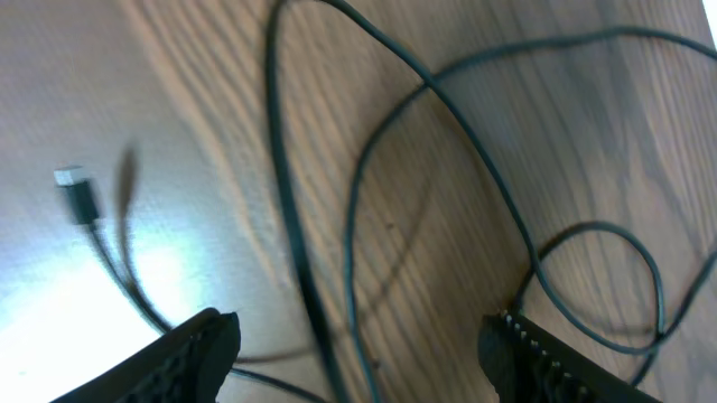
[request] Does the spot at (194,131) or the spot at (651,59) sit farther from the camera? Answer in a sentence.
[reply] Out of the spot at (194,131) and the spot at (651,59), the one further from the camera is the spot at (651,59).
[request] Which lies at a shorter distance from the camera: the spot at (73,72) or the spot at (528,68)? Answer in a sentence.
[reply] Of the spot at (73,72) and the spot at (528,68), the camera is closer to the spot at (73,72).
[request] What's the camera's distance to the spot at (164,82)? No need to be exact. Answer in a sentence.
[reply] In this image, the depth of the spot at (164,82) is roughly 19cm.
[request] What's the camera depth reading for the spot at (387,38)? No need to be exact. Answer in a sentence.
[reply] The estimated depth of the spot at (387,38) from the camera is 21cm.
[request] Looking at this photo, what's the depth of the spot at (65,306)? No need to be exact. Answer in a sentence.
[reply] The depth of the spot at (65,306) is 19cm.
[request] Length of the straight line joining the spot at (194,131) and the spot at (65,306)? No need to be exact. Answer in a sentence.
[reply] Going straight from the spot at (194,131) to the spot at (65,306) covers 11cm.
